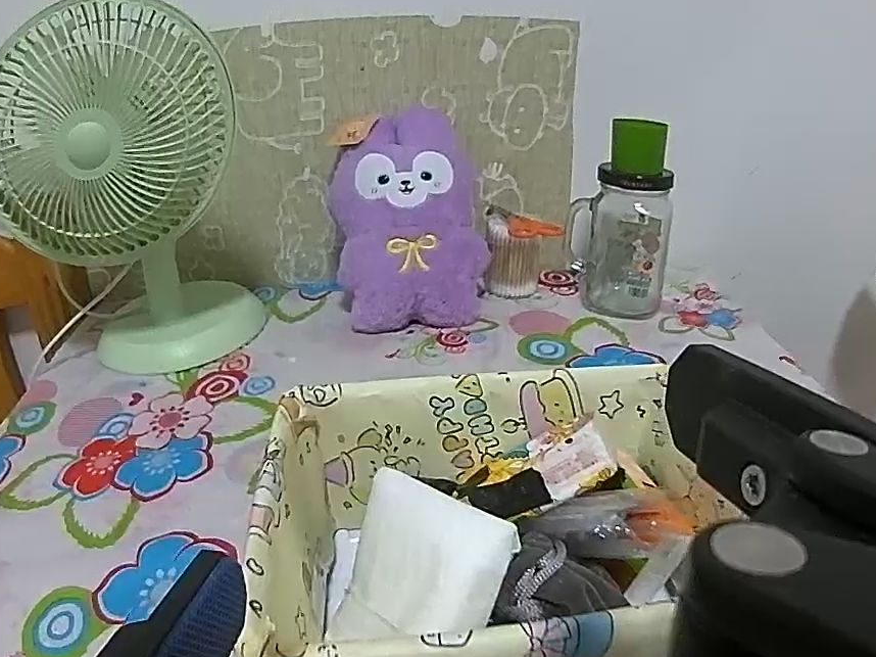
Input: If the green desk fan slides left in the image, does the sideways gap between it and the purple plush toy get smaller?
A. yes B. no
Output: B
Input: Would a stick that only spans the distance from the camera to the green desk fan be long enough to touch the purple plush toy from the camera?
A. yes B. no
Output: B
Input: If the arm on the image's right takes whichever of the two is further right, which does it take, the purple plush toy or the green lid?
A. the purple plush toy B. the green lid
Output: B
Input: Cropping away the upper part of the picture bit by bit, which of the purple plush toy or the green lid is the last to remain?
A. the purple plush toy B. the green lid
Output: A
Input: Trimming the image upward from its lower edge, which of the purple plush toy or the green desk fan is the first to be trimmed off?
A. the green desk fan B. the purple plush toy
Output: B
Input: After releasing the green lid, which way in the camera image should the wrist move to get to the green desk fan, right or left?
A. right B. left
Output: B
